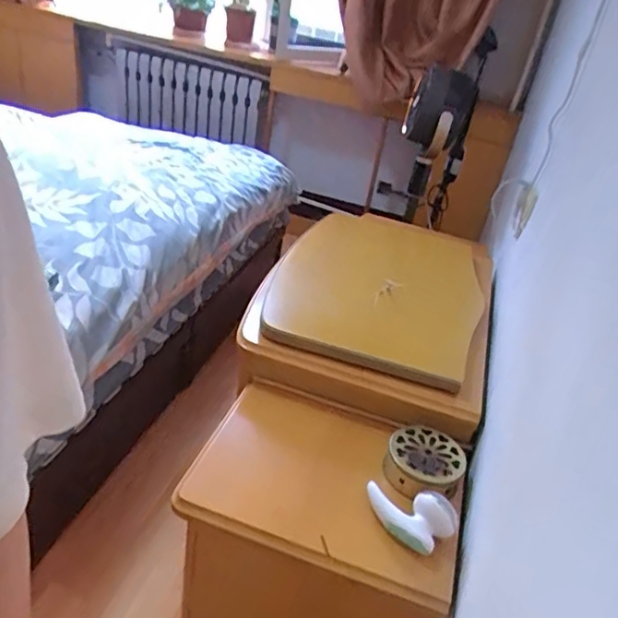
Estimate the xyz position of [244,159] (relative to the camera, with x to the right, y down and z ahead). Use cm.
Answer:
(-24.1, -56.3, 216.7)

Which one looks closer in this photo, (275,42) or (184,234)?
(184,234)

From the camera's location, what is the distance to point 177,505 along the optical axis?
942mm

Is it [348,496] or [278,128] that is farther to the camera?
[278,128]

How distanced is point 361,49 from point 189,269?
3.379 feet

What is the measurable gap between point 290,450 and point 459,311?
0.540 m

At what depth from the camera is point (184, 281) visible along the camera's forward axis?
166.2 centimetres

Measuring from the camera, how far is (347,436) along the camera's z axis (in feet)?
3.640

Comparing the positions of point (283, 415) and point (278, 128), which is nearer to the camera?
point (283, 415)

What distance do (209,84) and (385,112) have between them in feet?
2.563

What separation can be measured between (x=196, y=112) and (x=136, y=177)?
3.123 ft

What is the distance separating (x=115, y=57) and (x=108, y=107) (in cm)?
21.4

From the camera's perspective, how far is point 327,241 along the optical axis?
5.372ft

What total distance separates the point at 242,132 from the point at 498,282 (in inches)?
52.25

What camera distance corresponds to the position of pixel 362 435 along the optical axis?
1106mm

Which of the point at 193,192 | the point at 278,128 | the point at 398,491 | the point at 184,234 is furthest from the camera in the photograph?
the point at 278,128

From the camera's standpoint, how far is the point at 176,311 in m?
1.671

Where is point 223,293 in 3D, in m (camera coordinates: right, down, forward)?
(-0.279, -0.050, 1.886)

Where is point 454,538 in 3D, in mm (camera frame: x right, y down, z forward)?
(232, 366, 922)

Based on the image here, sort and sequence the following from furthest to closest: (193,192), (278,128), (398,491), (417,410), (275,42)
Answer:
(278,128) → (275,42) → (193,192) → (417,410) → (398,491)

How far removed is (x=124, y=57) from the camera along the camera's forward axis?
2548 mm

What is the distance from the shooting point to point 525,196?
152.4 cm

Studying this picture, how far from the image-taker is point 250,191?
1.973 meters
